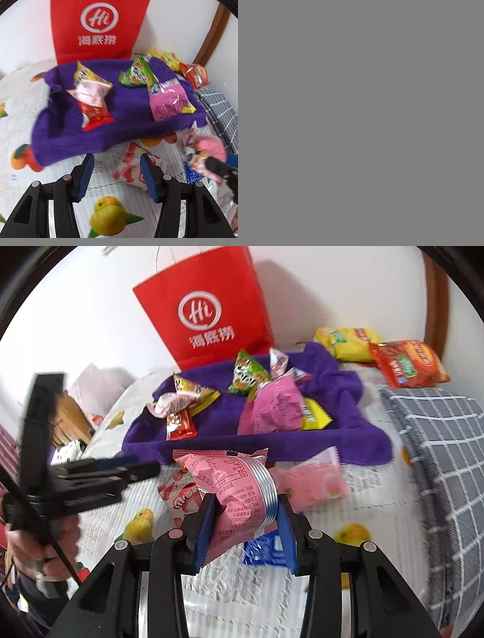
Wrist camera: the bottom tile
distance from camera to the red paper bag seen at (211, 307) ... 26.0 centimetres
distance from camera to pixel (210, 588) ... 14.2 centimetres
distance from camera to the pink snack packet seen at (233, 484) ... 10.7 centimetres
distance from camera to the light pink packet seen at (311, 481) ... 16.7 centimetres
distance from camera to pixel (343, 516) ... 15.7 centimetres
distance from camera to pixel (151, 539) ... 18.9 centimetres
